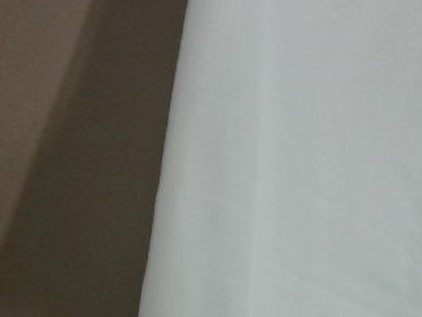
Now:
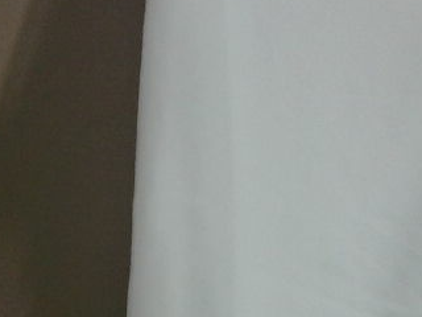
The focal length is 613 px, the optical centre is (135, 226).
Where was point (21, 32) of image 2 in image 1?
[76, 52]
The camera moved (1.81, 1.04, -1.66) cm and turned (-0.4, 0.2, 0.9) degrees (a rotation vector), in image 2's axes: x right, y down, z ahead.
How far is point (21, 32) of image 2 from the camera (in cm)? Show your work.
Same point in image 1: (76, 52)
Lens distortion: small
With the camera's turn undone = (76, 52) rotated by (0.4, -0.2, -0.9) degrees = (71, 48)
Disparity in x = 71 - 21 = 50 px
Pixels from centre = 71 - 135 = -64 px
Depth = (focal length · move right - pixels from centre · move ahead) / disparity = (613 · 1.81 - (-64) · (-1.66)) / 50 = (1109.53 - 106.24) / 50 = 1003.29 / 50 = 20.1 cm
